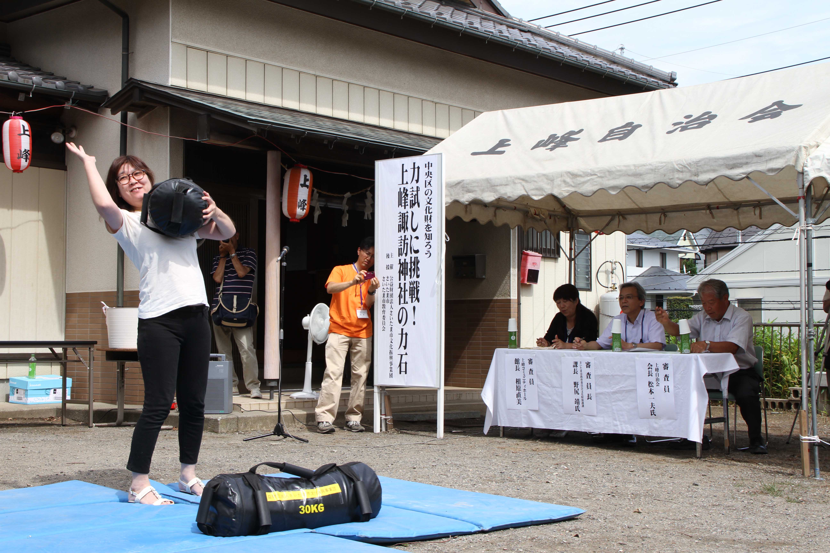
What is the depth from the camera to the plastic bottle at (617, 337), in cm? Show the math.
Edges: (616, 318), (616, 351)
Physical size across the line of sight ≈ 29.1 cm
Apparent size = 351 − 318 = 33 px
Focal length ≈ 800 px
Distance from the camera = focal length × physical size / apparent size = 800 × 29.1 / 33 = 705.5 cm
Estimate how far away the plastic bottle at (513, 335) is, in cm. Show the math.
Edges: (512, 317), (513, 348)
Physical size across the line of sight ≈ 29.8 cm
Apparent size = √((513 − 512)² + (348 − 317)²) = 31 px
Distance from the camera = focal length × physical size / apparent size = 800 × 29.8 / 31 = 769.0 cm
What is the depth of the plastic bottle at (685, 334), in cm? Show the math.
Edges: (683, 319), (686, 353)
Physical size across the line of sight ≈ 28.5 cm
Apparent size = √((686 − 683)² + (353 − 319)²) = 34 px
Distance from the camera = focal length × physical size / apparent size = 800 × 28.5 / 34 = 670.6 cm
